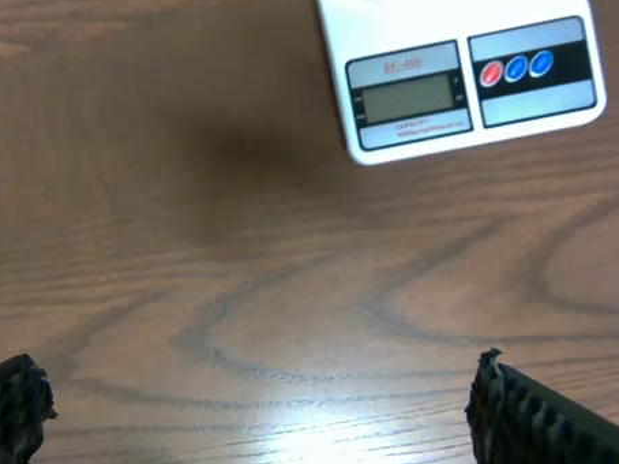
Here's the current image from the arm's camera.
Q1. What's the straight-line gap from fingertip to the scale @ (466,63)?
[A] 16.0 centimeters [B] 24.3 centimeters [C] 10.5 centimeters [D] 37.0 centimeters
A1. [B]

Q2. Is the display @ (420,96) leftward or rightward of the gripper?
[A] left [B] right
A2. [B]

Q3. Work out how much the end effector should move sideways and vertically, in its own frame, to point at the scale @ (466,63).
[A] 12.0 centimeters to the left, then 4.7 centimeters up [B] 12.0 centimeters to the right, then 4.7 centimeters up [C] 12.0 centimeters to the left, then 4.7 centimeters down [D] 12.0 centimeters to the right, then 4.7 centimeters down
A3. [B]

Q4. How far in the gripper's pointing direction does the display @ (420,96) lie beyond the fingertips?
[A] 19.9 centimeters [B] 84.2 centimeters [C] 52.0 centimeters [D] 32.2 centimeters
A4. [A]

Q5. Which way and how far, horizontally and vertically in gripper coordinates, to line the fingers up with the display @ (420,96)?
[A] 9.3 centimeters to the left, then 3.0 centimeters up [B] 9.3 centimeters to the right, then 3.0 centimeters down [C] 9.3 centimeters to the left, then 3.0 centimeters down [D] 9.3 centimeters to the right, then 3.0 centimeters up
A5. [D]

